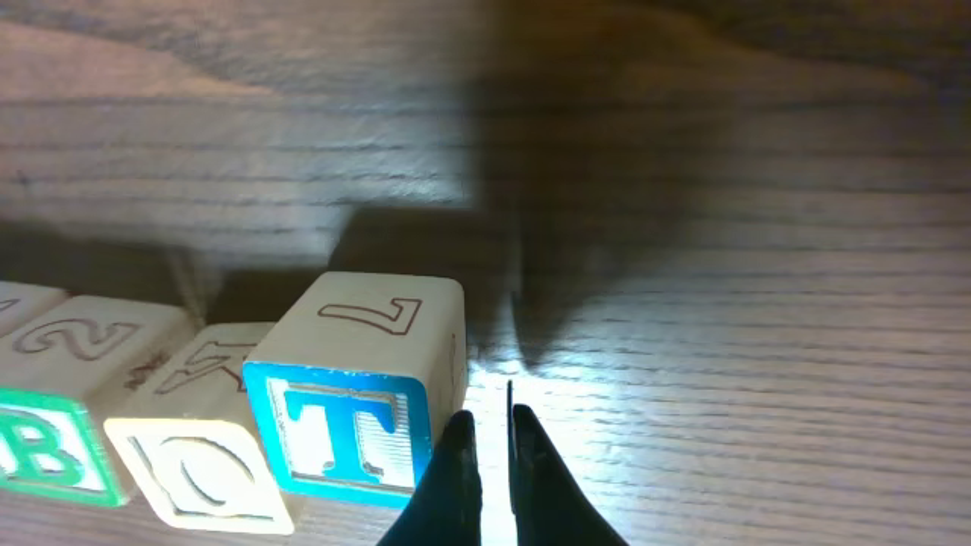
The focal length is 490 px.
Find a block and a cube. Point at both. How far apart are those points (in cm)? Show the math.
Block: pixel (355, 373), depth ~ 7.5 cm
Cube: pixel (179, 431), depth ~ 8.5 cm
Difference in the image plane ~ 3.5 cm
Depth difference = 8.5 - 7.5 = 1.0 cm
Total distance = sqrt(difference in the image plane**2 + depth difference**2) = sqrt(3.5**2 + 1.0**2) = 3.6 cm
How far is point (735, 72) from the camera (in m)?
0.074
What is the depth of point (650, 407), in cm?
10.4
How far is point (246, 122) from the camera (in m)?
0.089
